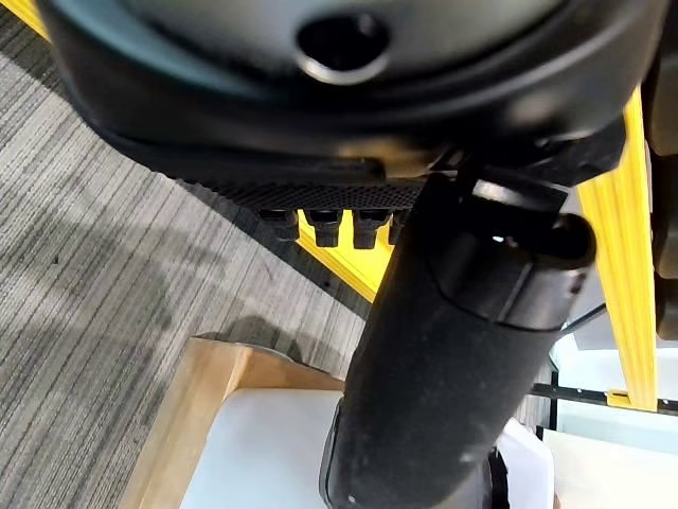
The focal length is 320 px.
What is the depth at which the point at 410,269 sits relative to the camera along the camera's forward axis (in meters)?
0.067

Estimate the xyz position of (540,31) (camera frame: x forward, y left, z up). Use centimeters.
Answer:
(3.9, -2.3, 2.9)

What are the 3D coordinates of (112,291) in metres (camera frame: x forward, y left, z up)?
(0.446, 0.335, -0.033)

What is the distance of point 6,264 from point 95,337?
0.129 metres

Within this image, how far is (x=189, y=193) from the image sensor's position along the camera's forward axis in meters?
0.518

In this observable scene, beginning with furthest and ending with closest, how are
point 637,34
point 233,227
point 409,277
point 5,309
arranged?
point 233,227 > point 5,309 > point 409,277 > point 637,34

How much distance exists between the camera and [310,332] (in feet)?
2.258

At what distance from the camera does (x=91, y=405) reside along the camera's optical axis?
424mm

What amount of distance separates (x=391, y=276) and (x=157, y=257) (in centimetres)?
51.3

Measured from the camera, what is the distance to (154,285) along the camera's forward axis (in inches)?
18.92

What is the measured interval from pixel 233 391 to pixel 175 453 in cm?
12.1

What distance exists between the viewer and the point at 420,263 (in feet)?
0.212

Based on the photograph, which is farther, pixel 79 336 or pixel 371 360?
pixel 79 336

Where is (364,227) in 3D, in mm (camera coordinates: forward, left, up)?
(157, -5, 19)

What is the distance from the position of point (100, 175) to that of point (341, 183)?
521 mm

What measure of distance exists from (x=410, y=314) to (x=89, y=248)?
0.517 metres

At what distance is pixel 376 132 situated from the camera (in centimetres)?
5.0

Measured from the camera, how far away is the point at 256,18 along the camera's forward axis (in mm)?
39

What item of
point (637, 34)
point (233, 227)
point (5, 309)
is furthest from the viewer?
point (233, 227)

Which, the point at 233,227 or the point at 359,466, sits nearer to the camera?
the point at 359,466

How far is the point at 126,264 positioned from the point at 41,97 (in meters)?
0.230

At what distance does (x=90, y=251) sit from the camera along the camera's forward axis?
0.431 metres

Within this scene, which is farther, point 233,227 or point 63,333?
point 233,227
